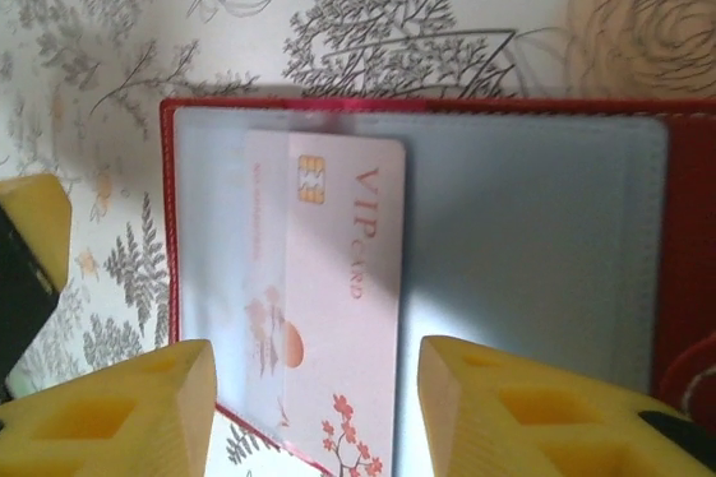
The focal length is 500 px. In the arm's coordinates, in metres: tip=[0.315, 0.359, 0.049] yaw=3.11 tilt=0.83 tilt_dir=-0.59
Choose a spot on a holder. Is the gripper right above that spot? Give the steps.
Holder: at (688, 248)
Spot straight below the gripper: (411, 315)
Offset right in the image ≈ 0.053 m
Offset up in the image ≈ 0.022 m
Image right, in the arm's axes = (cos(yaw), sin(yaw)) = (cos(3.11), sin(3.11)) = (-1.000, 0.032)
Image up, in the arm's axes = (-sin(yaw), cos(yaw)) = (-0.032, -1.000)
Move = offset right · image right + offset up · image up = 0.053 · (-1.000, 0.032) + 0.022 · (-0.032, -1.000) = (-0.054, -0.020) m
Target = tip + move = (0.315, 0.359) + (-0.054, -0.020) = (0.261, 0.339) m
Length of the move = √((-0.054)² + (-0.020)²) = 0.058 m
Lined up (within 0.02 m)? 0.058 ≥ 0.02, so no
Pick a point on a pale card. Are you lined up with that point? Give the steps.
Pale card: at (327, 273)
Spot straight below the gripper: (411, 315)
Offset right in the image ≈ -0.023 m
Offset up in the image ≈ 0.007 m
Image right, in the arm's axes = (cos(yaw), sin(yaw)) = (cos(3.11), sin(3.11)) = (-1.000, 0.032)
Image up, in the arm's axes = (-sin(yaw), cos(yaw)) = (-0.032, -1.000)
Move = offset right · image right + offset up · image up = -0.023 · (-1.000, 0.032) + 0.007 · (-0.032, -1.000) = (0.023, -0.008) m
Target = tip + move = (0.315, 0.359) + (0.023, -0.008) = (0.338, 0.351) m
Length of the move = √(0.023² + (-0.008)²) = 0.024 m
Lined up (within 0.02 m)? 0.024 ≥ 0.02, so no
